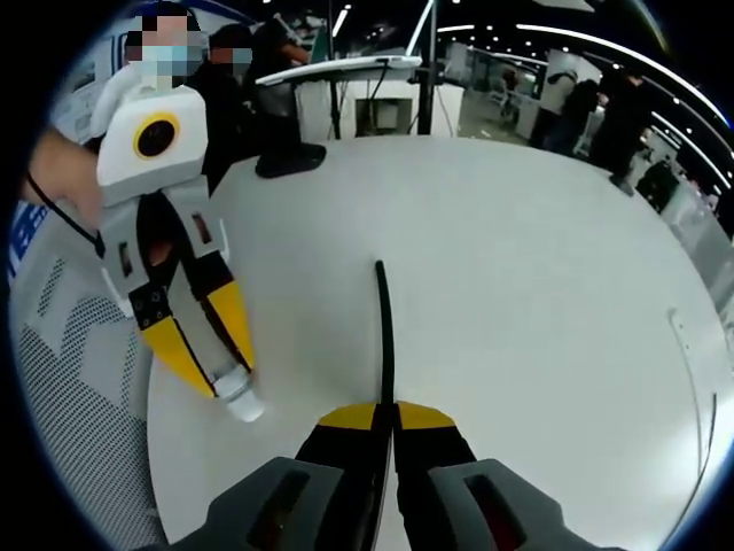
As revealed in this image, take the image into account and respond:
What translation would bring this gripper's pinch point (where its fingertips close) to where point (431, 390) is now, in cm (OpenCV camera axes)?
(2.7, -0.2, 0.1)

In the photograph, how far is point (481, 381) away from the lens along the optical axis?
128 mm

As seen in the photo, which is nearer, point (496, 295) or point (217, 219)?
point (217, 219)

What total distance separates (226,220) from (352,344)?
0.666 ft

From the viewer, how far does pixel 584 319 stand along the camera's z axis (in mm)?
149

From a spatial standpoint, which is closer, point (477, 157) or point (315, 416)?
point (315, 416)

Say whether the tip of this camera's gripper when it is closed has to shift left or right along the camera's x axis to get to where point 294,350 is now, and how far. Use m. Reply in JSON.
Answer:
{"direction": "left", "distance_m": 0.055}

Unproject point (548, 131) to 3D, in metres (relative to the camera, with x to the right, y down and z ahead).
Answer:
(2.033, -1.820, 1.889)

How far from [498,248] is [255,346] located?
0.684 ft

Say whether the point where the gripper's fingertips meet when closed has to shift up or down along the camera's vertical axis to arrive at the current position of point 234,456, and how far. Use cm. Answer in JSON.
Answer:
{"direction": "down", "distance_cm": 3.7}

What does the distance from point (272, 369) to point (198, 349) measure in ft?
0.212

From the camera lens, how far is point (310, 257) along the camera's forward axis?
18.8cm

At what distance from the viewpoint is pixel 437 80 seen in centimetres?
37.9

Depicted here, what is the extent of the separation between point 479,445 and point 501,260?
0.147 m

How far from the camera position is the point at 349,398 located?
4.86 inches

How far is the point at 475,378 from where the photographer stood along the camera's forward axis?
0.129 metres

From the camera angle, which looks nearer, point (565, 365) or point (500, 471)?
point (500, 471)

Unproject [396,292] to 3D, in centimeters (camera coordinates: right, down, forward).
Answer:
(1.4, 0.5, 16.8)

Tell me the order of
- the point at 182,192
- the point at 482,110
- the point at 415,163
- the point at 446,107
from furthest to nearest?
the point at 482,110
the point at 446,107
the point at 415,163
the point at 182,192

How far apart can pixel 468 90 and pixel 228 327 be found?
5192mm

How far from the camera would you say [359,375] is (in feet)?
0.433

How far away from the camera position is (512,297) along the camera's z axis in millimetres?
164

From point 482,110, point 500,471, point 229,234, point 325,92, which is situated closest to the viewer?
point 500,471

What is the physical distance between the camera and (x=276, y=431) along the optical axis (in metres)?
0.110

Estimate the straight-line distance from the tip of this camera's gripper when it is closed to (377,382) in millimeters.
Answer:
9

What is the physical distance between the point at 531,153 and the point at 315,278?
50.9 centimetres

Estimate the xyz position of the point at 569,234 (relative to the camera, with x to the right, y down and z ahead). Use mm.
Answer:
(228, -60, 217)
